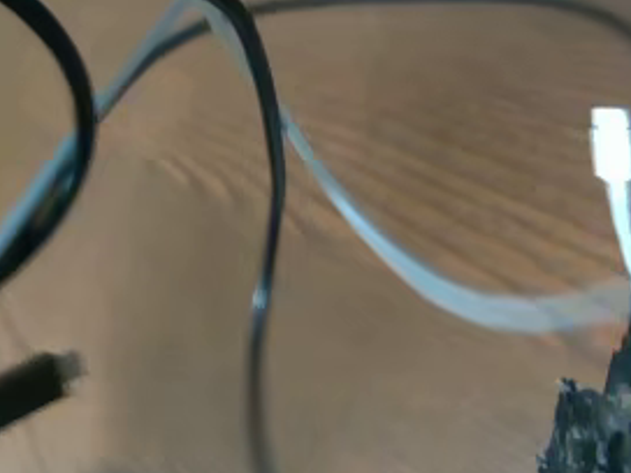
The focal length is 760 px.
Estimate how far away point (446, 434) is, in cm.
33.0
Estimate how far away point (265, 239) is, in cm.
47.0
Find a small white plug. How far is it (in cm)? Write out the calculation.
Pixel: (613, 135)
Edge pixels: (614, 107), (614, 182)
Size in pixels = 182 - 107 = 75 px
True size ~ 3.3 cm
Depth = focal length * true size / size in pixels = 760 * 3.3 / 75 = 33.4 cm
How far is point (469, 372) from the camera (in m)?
0.33
